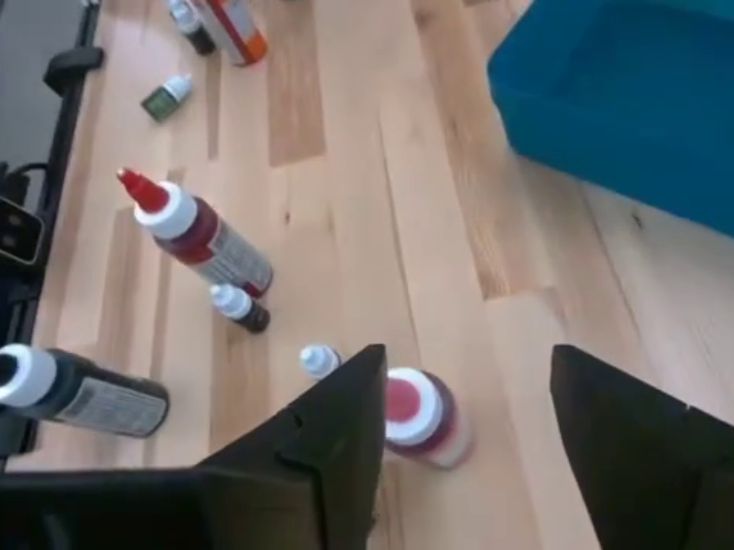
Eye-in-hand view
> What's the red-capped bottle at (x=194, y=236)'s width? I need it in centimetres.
3.2 centimetres
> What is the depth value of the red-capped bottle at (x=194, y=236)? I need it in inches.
10.4 inches
